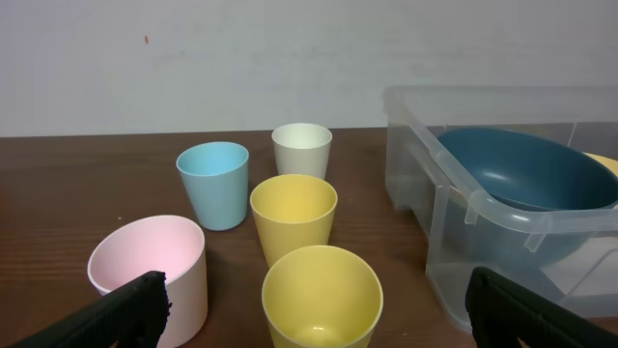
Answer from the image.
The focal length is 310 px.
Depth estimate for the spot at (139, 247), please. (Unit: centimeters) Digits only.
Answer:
25.1
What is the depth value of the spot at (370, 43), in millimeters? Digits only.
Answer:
535
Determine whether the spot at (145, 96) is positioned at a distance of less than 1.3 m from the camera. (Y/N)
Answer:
Y.
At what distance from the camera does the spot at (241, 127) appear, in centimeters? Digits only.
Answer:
59.3
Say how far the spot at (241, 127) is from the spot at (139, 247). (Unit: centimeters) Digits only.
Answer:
37.2
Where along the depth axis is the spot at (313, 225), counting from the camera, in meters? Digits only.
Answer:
0.259
